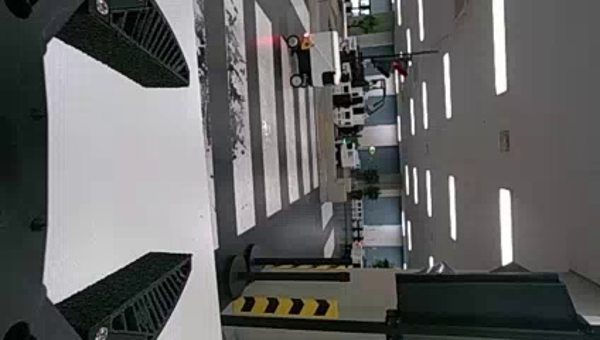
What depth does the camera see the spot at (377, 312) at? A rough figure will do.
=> 2.2 m
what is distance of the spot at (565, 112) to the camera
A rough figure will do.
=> 2.6 m
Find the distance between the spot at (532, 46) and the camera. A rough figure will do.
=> 3.0 m
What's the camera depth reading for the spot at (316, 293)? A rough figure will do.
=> 2.4 m
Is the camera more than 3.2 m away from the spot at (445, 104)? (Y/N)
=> Y
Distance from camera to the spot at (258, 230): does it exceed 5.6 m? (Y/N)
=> N
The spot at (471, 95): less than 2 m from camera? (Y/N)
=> N
